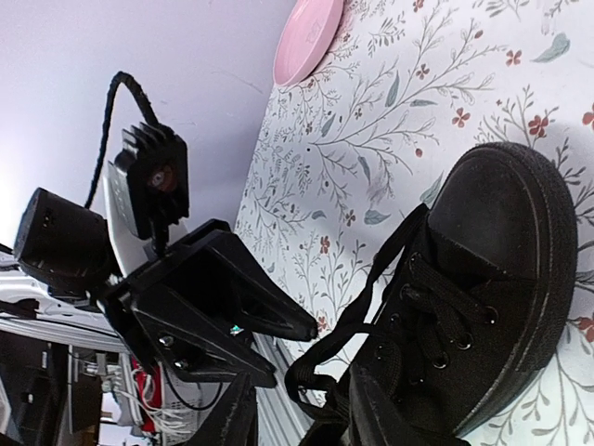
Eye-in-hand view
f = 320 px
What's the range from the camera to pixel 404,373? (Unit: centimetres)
Roughly 13.4 cm.
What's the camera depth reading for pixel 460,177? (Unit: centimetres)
Depth: 12.6 cm.
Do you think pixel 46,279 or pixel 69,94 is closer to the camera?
Pixel 46,279, I think.
